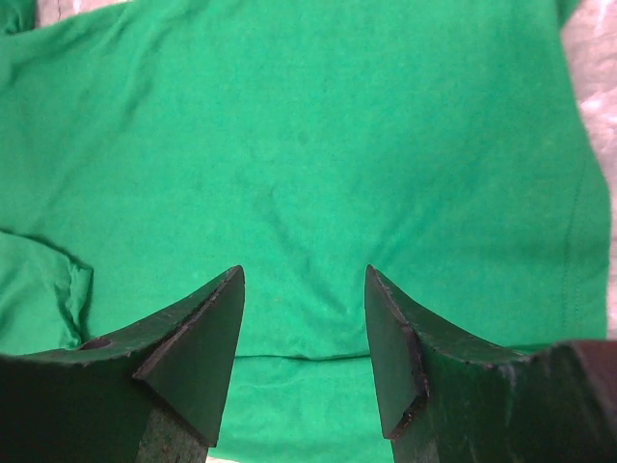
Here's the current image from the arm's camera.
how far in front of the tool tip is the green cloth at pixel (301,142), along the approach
approx. 4.2 inches
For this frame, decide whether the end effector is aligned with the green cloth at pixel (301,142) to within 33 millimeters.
yes
